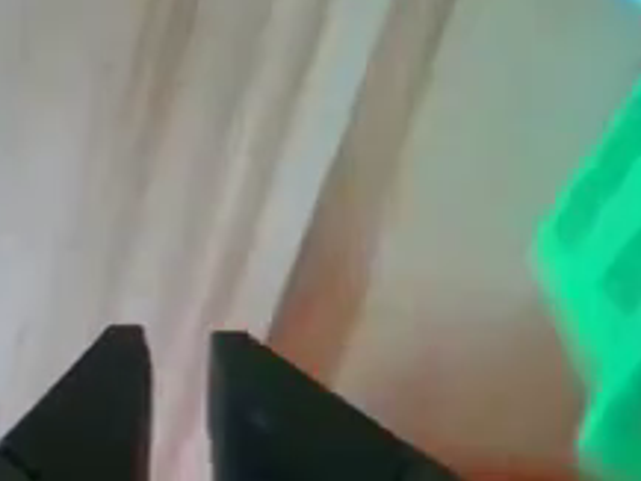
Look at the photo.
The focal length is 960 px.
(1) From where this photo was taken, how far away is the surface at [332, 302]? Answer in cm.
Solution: 18.2
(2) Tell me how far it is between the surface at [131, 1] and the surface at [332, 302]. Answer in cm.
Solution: 6.6
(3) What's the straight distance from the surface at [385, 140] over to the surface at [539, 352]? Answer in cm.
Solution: 5.4
